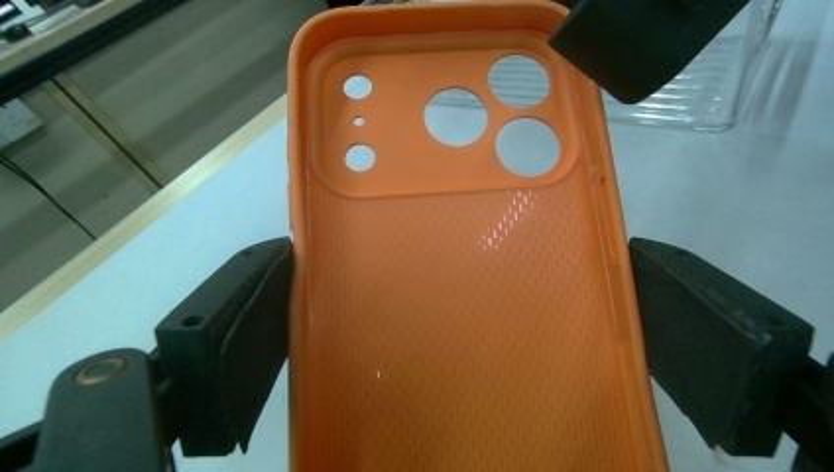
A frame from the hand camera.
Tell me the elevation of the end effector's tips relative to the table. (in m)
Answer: 0.081m
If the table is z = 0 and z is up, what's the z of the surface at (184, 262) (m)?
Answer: 0.000m
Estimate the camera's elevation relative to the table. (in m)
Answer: 0.167m
